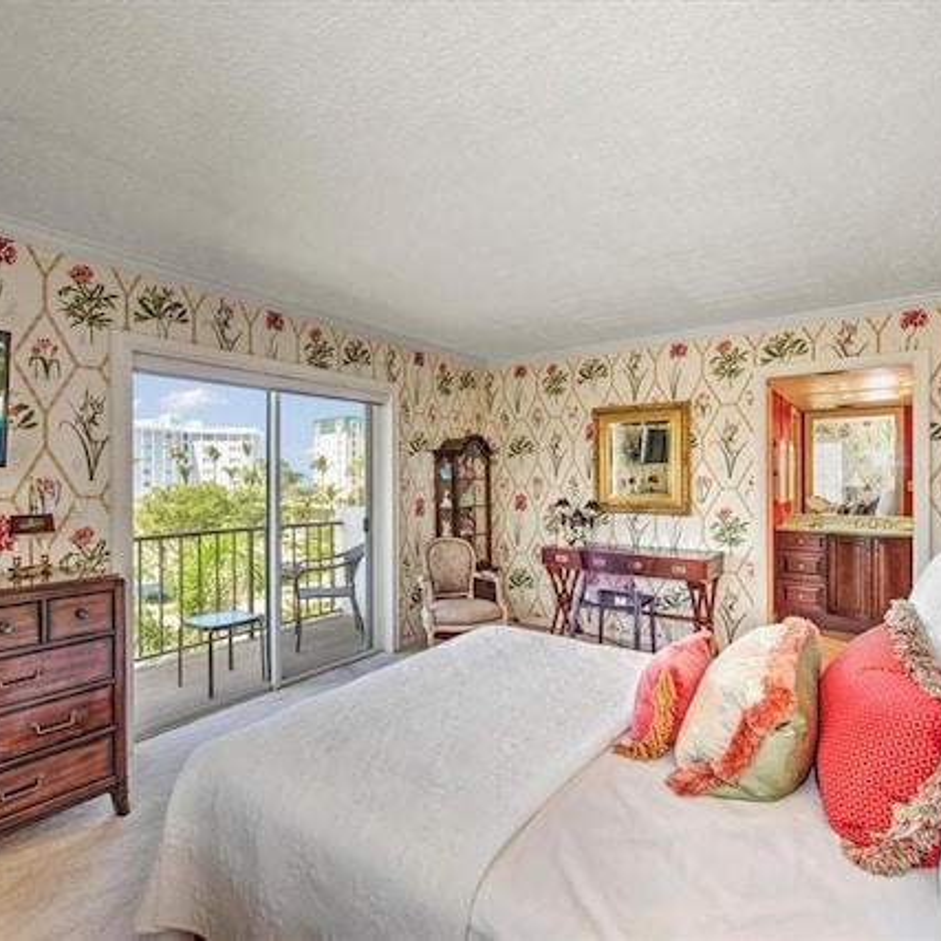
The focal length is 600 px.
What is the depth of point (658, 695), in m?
1.705
